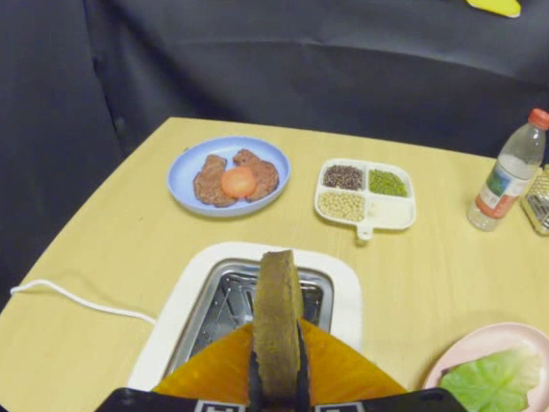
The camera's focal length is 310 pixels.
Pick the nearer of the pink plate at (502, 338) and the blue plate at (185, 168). pink plate
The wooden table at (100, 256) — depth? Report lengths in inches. 14.8
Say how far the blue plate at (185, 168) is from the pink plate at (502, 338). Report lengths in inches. 22.5
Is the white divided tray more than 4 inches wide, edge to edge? yes
